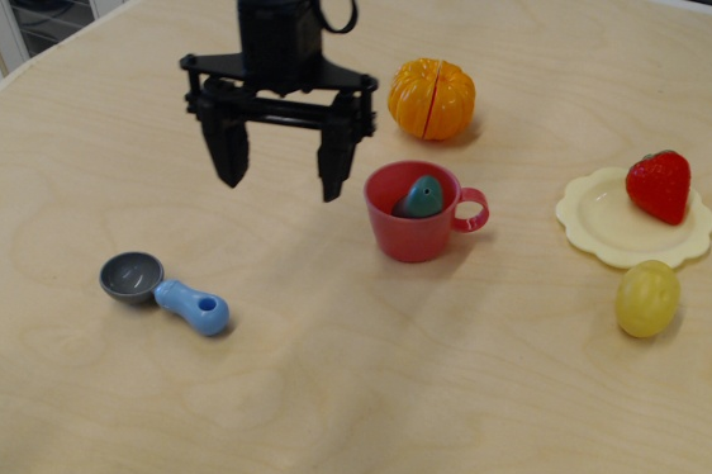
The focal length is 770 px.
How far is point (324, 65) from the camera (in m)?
0.394
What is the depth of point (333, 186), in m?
0.408
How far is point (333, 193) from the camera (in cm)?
41.1
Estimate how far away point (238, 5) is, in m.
0.358
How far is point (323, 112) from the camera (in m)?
0.394
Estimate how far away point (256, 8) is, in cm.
35.6
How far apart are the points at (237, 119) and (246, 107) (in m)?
0.010
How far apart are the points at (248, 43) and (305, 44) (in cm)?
2.8
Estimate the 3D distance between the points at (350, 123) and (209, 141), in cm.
7.8
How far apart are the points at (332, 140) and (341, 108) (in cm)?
1.6
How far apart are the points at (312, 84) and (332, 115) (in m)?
0.018
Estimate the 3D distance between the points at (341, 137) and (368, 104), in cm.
2.1
